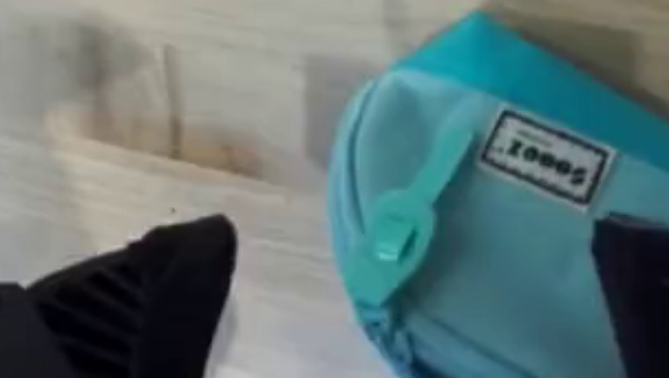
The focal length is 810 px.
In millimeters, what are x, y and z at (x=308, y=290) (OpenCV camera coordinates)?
(-10, 40, 323)

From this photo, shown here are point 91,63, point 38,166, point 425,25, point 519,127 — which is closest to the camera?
point 519,127

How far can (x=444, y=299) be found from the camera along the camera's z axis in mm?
205

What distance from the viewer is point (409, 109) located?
212 mm

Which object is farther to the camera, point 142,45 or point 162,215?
point 162,215

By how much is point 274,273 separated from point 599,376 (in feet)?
0.497

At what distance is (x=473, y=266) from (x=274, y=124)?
116 millimetres

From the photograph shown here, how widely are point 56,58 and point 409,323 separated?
0.637ft

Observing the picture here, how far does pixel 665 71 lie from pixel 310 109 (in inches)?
4.81

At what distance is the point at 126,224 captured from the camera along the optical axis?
0.342 meters

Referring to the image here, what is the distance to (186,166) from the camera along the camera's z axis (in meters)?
0.321

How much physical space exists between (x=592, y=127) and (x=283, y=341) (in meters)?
0.175

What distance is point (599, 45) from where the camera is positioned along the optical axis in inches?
9.76

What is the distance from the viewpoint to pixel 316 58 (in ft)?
0.932

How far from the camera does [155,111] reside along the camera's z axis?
0.316 meters

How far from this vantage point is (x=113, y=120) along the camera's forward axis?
32.4cm

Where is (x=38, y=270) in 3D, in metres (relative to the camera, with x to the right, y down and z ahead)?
(-0.129, 0.036, 0.370)

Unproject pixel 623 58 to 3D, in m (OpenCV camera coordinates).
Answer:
(0.091, -0.041, 0.247)

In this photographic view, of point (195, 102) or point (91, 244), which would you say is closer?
point (195, 102)

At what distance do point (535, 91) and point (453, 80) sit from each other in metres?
0.022

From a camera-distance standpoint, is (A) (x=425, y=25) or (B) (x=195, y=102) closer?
(A) (x=425, y=25)

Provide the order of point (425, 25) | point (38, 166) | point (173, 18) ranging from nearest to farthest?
1. point (425, 25)
2. point (173, 18)
3. point (38, 166)

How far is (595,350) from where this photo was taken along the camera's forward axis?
0.209 metres
